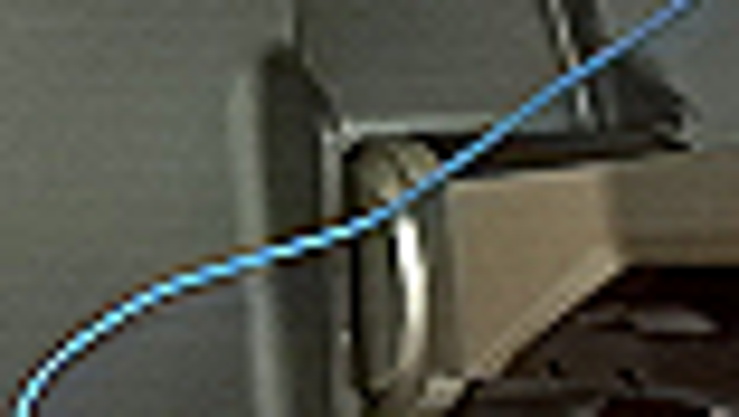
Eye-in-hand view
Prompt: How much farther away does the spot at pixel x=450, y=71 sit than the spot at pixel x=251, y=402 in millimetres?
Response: 114

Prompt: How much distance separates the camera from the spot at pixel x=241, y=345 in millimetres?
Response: 395

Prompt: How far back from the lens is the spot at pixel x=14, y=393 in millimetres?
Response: 372

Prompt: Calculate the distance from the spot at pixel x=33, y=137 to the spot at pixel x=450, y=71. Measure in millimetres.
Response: 242

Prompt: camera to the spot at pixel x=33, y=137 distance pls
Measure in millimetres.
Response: 386

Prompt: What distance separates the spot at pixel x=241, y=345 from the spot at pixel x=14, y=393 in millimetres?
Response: 101

